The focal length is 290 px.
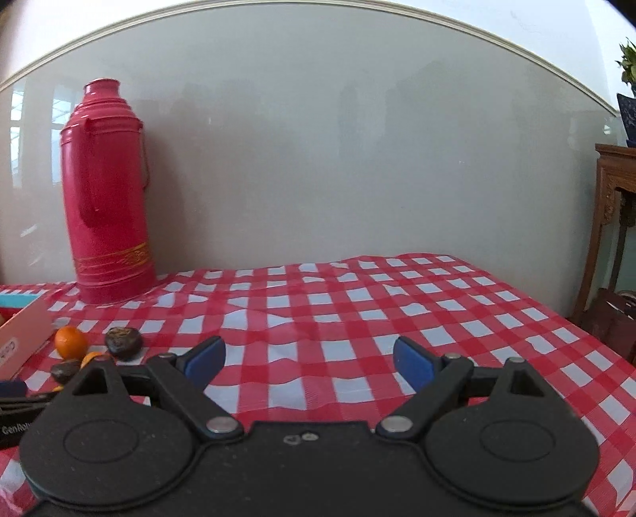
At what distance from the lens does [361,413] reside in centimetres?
20.5

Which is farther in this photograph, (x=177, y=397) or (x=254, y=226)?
(x=254, y=226)

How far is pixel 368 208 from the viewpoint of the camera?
56.2 centimetres

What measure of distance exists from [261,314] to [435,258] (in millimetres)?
386

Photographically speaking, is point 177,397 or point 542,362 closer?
point 177,397

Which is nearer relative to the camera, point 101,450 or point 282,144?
point 101,450

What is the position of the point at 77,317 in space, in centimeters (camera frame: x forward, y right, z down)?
(34.1, -35.2, 7.2)

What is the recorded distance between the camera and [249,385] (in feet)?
0.794

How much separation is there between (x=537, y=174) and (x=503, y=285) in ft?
1.395

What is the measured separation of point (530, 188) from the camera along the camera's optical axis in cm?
59.1

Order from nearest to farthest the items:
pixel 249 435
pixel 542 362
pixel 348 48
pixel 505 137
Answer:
1. pixel 249 435
2. pixel 542 362
3. pixel 348 48
4. pixel 505 137

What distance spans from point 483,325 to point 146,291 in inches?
19.64

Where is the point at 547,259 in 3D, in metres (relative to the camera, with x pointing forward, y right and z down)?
(0.661, 0.692, -0.032)

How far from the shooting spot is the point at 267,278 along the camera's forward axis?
488 millimetres

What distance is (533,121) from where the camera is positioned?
21.08 inches

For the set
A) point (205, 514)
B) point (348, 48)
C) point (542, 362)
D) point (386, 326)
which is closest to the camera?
point (205, 514)

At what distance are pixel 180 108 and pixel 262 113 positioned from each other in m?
0.159

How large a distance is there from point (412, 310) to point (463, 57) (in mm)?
588

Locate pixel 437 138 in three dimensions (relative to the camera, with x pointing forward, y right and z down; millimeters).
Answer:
(534, 264, -273)

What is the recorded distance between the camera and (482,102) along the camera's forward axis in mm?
514

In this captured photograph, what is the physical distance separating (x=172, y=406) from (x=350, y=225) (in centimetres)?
52.8

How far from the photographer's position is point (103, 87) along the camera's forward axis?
0.322 m

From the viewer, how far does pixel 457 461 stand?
0.042 m
